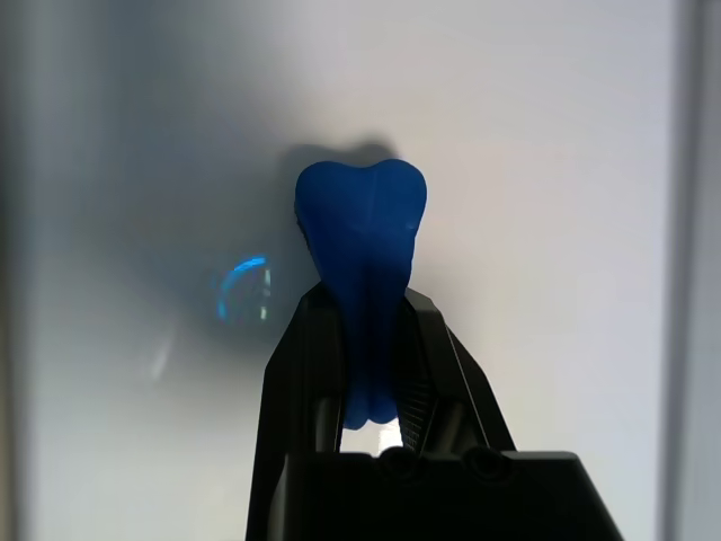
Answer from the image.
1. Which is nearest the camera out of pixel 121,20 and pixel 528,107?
Pixel 121,20.
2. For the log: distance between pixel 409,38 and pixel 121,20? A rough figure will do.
90 mm.
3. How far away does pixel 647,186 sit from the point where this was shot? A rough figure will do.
184 mm.
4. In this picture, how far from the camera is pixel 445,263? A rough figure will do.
167 mm.
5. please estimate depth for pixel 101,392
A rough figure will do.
146 mm.
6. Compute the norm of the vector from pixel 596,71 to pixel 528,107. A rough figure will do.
33 mm.
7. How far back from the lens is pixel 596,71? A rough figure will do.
169 mm.
